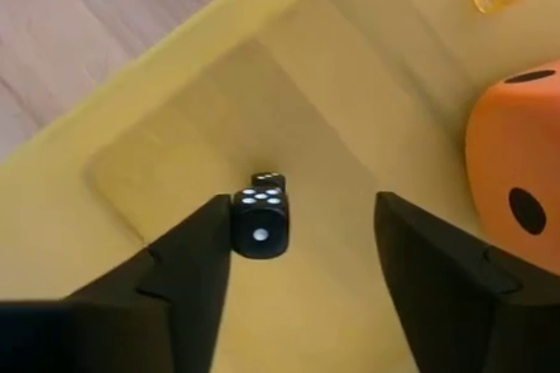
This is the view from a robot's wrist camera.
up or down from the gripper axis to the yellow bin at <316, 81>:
Up.
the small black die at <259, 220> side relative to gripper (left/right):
Left.
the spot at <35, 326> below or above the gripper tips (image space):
Below.
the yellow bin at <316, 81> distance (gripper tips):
8.0 centimetres.
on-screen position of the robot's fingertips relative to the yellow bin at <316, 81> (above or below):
Below.
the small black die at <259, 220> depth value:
9.7 centimetres.
